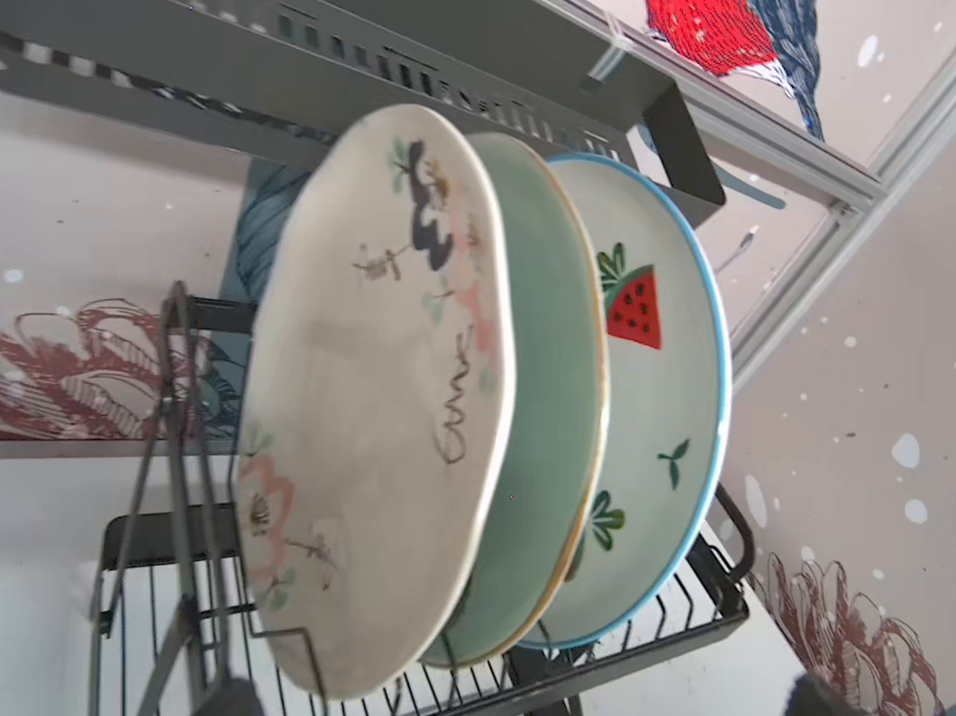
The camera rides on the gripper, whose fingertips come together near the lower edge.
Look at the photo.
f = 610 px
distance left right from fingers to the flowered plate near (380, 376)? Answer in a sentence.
The arm's lateral step to align the jaws with the flowered plate near (380, 376) is 4.9 centimetres left.
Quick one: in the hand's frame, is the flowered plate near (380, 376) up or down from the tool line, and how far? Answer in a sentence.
The TCP, moving up or down in the gripper's frame to center on the flowered plate near (380, 376), needs to go 2.2 centimetres down.
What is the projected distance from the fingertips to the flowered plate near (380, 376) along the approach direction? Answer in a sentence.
Along the gripper's pointing direction, the flowered plate near (380, 376) lies ahead of the fingertips by 14.0 centimetres.
